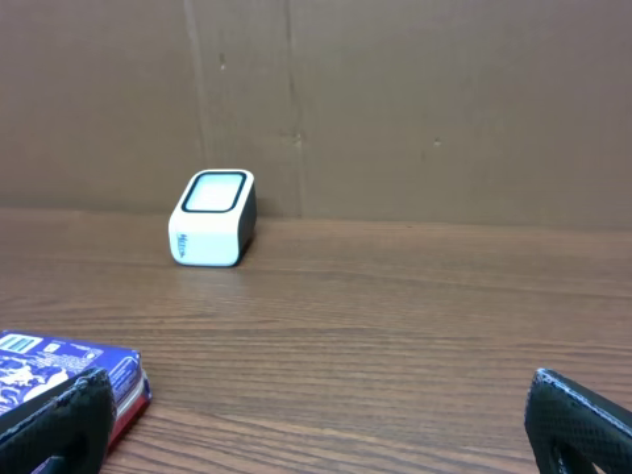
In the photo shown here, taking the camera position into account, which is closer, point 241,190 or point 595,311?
point 595,311

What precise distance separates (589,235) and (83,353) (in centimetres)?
59.7

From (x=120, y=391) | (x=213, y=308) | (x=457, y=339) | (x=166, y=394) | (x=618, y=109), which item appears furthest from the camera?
(x=618, y=109)

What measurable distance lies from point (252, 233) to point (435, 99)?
302 millimetres

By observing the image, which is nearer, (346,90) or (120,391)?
(120,391)

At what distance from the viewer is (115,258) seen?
0.57 metres

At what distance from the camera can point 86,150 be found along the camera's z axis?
0.70 metres

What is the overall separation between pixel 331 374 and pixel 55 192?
64.9 cm

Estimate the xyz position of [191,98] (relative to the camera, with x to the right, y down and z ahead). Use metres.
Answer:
(-0.182, -0.204, 0.625)

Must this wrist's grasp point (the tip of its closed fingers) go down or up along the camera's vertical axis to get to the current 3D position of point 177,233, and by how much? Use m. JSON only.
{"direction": "up", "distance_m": 0.039}

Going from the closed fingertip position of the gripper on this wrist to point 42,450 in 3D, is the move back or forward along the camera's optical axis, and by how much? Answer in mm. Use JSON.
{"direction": "back", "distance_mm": 22}

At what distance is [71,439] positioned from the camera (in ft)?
0.26

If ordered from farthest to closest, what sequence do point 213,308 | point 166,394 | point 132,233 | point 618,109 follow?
1. point 132,233
2. point 618,109
3. point 213,308
4. point 166,394

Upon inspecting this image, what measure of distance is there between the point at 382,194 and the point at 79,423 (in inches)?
22.37

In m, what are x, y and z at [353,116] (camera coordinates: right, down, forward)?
(0.052, -0.166, 0.586)

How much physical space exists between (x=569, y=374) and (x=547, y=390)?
31.2 centimetres

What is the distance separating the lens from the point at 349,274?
502 mm

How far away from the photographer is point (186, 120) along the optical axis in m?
0.64

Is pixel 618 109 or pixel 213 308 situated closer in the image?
pixel 213 308

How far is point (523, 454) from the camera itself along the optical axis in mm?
281

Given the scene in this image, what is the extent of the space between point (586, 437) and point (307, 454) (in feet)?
0.81

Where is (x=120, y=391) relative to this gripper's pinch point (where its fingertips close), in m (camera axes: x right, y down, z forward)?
(-0.138, 0.074, 0.205)

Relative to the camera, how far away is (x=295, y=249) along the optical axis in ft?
1.86

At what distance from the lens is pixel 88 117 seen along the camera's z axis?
0.68 m

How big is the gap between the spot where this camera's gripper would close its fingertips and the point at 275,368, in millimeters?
285

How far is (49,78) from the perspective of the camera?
664 millimetres

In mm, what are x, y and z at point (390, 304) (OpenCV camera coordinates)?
(77, 70, 442)
